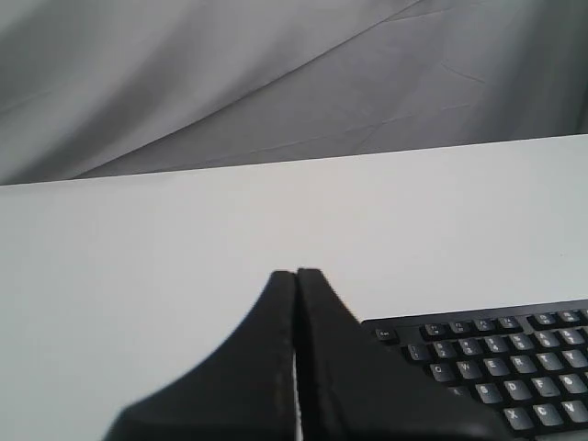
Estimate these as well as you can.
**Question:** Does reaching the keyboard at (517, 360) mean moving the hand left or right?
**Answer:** Right.

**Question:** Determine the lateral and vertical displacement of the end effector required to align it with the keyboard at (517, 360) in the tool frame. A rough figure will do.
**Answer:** 15 centimeters right, then 14 centimeters down.

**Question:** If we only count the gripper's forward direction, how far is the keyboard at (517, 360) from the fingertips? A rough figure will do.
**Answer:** 16 centimeters.

